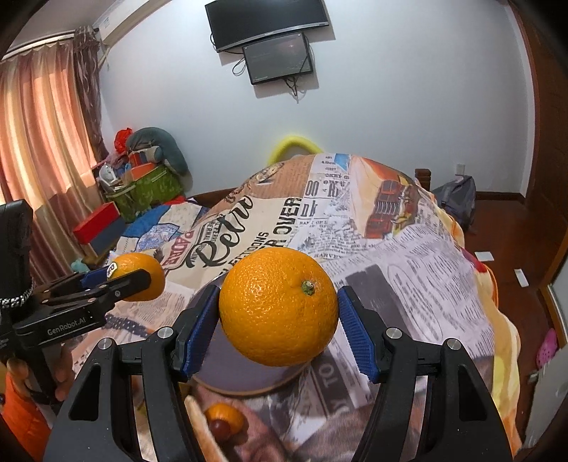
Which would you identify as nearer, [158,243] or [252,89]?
[158,243]

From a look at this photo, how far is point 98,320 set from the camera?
0.339 feet

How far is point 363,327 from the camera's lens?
0.246ft

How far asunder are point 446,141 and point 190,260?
1678 mm

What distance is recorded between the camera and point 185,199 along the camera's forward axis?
1079 mm

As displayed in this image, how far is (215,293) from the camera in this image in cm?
10.6

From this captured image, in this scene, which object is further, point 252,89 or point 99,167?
point 99,167

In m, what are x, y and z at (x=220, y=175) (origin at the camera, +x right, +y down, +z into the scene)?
(-0.446, -0.477, 1.642)

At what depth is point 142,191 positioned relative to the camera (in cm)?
134.5

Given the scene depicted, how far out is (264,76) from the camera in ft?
3.551

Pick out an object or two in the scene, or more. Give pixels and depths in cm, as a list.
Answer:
- small tangerine (224, 414): 14.6 cm
- backpack (456, 199): 98.0 cm
- plate (256, 379): 19.5 cm

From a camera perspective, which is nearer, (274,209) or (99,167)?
(274,209)

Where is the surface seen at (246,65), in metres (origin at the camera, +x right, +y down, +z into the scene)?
(-0.203, -1.111, 1.114)

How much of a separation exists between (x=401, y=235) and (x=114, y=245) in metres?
1.234

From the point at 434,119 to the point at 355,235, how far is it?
136.2 cm

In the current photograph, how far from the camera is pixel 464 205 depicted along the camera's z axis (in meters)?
0.955

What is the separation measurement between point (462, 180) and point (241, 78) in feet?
5.254

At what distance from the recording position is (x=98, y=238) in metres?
0.858
